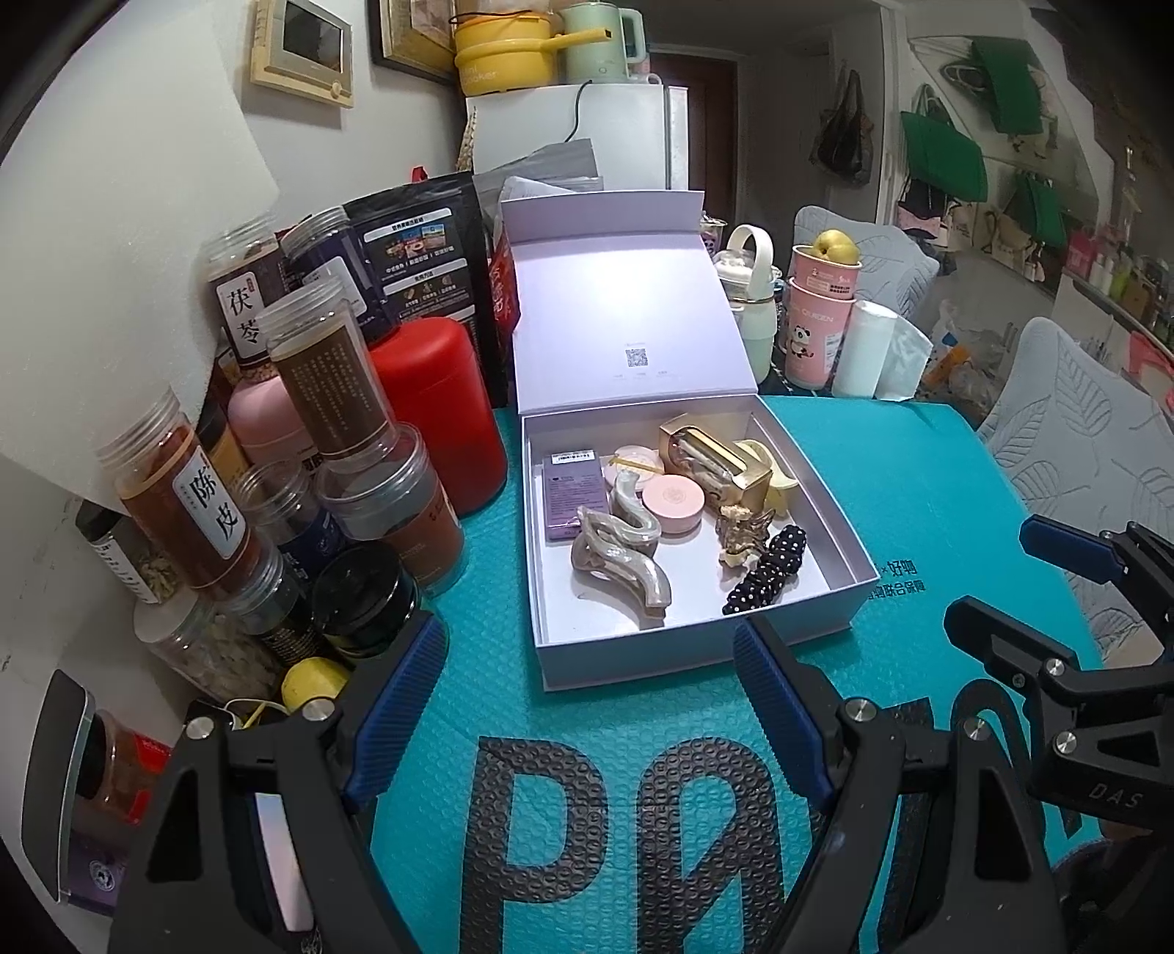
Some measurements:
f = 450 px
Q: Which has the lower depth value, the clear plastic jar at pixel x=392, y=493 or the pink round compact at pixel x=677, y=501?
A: The clear plastic jar.
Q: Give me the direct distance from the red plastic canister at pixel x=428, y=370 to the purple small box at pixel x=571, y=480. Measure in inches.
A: 6.0 inches.
